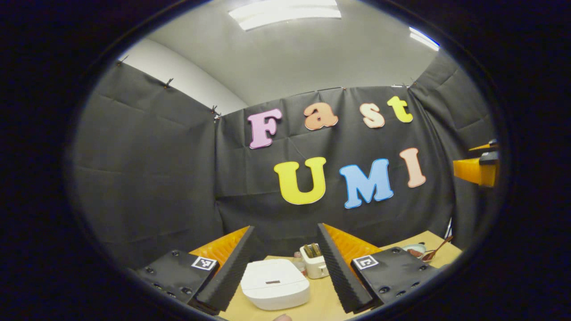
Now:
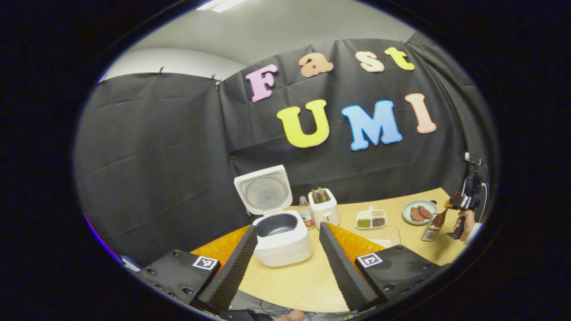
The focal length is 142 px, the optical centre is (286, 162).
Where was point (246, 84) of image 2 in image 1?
[246, 127]
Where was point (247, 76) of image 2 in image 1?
[249, 118]
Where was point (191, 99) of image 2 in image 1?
[188, 128]
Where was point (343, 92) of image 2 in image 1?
[343, 149]
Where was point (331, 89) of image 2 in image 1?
[332, 146]
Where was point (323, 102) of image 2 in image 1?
[323, 160]
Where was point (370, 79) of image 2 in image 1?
[371, 135]
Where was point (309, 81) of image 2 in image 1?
[311, 135]
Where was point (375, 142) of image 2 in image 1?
[368, 200]
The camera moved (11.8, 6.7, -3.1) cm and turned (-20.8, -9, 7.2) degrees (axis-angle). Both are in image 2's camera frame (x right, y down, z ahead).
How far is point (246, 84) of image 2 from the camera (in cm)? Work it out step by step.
In image 1: (246, 127)
Lens distortion: too large to triangulate
Estimated depth ~ 107.2 cm
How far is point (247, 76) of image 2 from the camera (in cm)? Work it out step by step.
In image 1: (249, 118)
Lens distortion: too large to triangulate
Estimated depth ~ 104.5 cm
